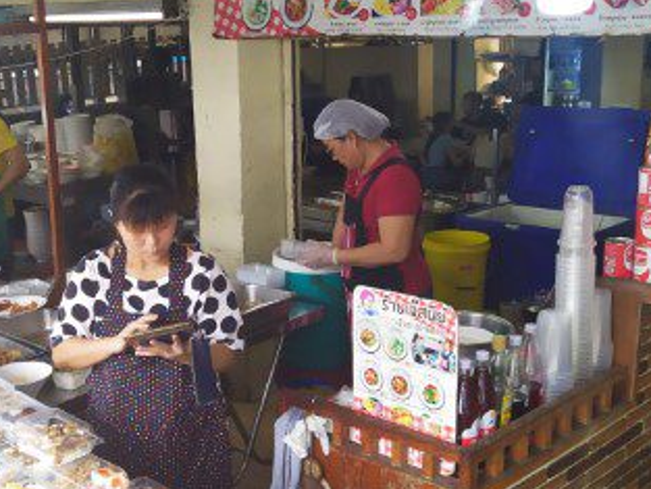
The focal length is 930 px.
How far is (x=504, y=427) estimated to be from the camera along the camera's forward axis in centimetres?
303

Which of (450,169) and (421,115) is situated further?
(421,115)

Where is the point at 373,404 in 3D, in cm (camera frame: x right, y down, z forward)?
(15, 52, 305)

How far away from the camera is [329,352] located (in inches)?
210

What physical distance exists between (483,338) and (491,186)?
4.90 m

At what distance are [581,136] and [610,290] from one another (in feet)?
9.97

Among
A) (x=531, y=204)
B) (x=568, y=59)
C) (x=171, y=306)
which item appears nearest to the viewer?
(x=171, y=306)

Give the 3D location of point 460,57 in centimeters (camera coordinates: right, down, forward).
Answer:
(186, -262, 1333)

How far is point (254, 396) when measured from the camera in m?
6.31

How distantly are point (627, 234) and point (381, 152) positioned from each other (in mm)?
1991

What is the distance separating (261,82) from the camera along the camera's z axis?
648cm

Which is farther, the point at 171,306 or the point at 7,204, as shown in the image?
the point at 7,204

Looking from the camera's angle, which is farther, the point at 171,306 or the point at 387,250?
the point at 387,250

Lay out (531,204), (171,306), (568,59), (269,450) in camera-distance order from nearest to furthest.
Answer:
(171,306)
(269,450)
(531,204)
(568,59)

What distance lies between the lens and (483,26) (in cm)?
520

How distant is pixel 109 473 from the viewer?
2831mm

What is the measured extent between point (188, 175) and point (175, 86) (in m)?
1.43

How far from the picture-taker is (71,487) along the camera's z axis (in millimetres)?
2788

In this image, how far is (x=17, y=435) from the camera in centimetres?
306

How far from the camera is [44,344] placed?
4402mm

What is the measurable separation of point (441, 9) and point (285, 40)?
1467mm

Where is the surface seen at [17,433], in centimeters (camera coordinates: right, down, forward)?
(-105, 65, 307)

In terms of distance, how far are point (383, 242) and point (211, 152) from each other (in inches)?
86.6
